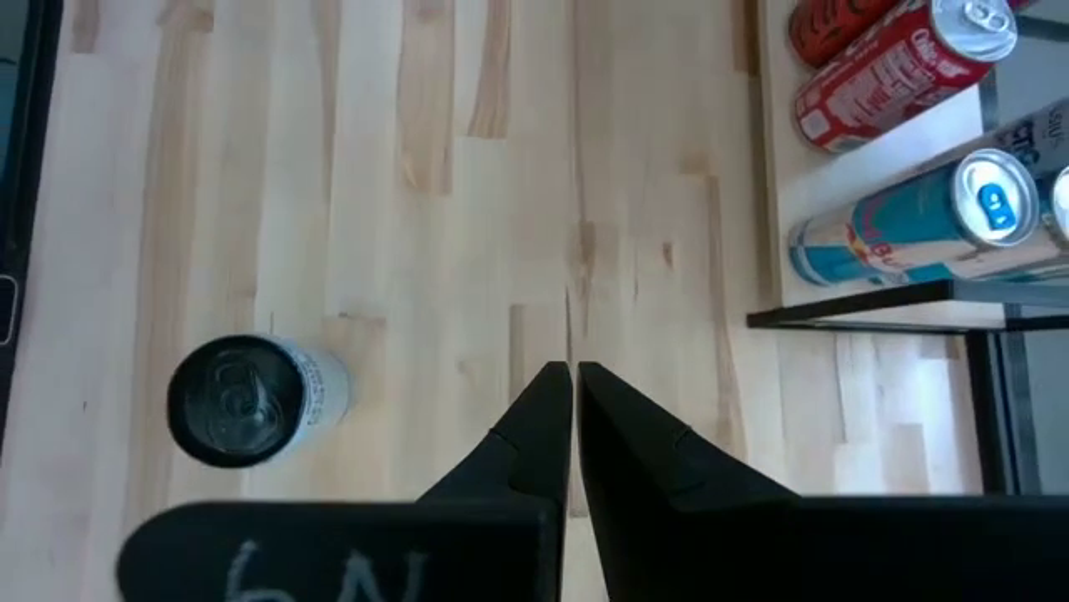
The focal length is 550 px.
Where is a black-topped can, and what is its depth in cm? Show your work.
Location: (261, 390)
Opposite edges: (258, 335), (258, 464)
Size in pixels = 464 - 335 = 129 px
Physical size ≈ 5.3 cm
Depth = focal length × physical size / size in pixels = 550 × 5.3 / 129 = 22.6 cm
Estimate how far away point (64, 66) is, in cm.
37.6
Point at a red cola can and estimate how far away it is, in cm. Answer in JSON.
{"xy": [932, 47], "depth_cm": 30.7}
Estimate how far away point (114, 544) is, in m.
0.340
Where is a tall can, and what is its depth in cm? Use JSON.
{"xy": [959, 211], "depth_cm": 27.4}
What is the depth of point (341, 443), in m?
0.373
